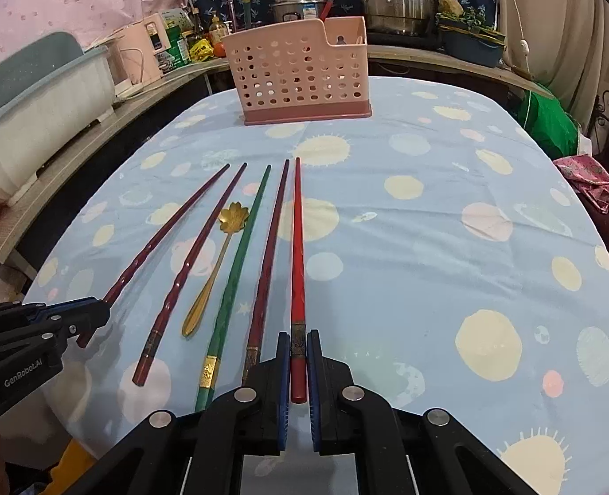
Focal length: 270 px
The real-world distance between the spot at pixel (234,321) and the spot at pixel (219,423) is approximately 11 cm.
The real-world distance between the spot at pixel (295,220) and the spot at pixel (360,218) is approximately 5 cm.
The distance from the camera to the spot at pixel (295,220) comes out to 21 cm.
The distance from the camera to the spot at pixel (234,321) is 16 cm.
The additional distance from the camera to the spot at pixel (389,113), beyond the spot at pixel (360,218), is 13 cm.
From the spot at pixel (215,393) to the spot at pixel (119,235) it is 21 cm.
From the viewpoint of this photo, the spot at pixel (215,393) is 13 cm away.
